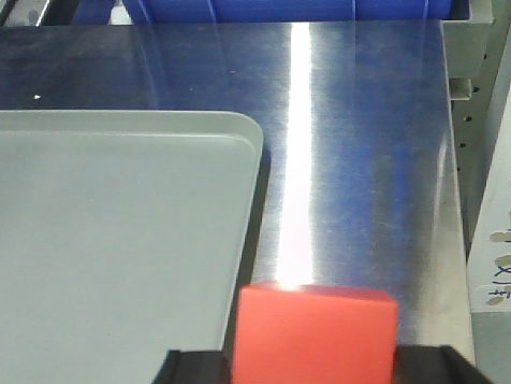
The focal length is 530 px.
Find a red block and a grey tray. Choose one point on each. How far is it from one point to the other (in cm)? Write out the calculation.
Red block: pixel (315, 346), depth ≈ 10.4 cm
Grey tray: pixel (107, 217), depth ≈ 36.7 cm
Offset across the image ≈ 14.2 cm
Depth offset = 36.7 − 10.4 = 26.3 cm
Straight-line distance = √(offset across the image² + depth offset²) = √(14.2² + 26.3²) = 29.9 cm
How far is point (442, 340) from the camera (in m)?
0.30
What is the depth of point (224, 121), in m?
0.40
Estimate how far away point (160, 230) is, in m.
0.36
